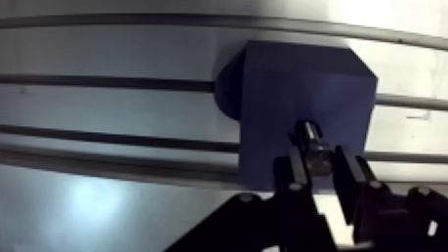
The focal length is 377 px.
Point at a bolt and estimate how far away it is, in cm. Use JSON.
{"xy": [311, 144], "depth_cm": 18.5}
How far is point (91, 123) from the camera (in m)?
0.292
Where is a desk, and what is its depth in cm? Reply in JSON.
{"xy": [86, 46], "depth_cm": 26.4}
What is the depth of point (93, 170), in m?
0.304
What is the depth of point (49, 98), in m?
0.283
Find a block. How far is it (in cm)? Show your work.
Location: (280, 93)
Endpoints: (238, 123), (376, 78)
Size in the image = √((376 - 238)² + (123 - 78)²) = 145 px
Actual size ≈ 8.2 cm
Distance = focal length × actual size / size in the image = 377 × 8.2 / 145 = 21.3 cm
